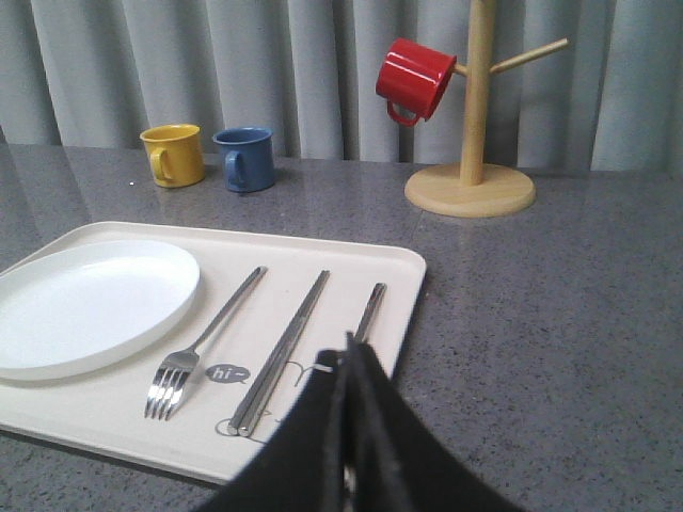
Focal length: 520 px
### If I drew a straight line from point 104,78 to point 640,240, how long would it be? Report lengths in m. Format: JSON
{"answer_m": 0.784}

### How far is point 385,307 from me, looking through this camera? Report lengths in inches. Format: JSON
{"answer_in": 16.6}

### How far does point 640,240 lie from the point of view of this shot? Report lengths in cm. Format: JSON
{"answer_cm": 49.9}

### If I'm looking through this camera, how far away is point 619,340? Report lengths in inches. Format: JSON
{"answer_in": 14.7}

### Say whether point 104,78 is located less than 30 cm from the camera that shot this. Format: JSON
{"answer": false}

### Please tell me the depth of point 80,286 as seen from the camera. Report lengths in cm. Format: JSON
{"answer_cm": 47.8}

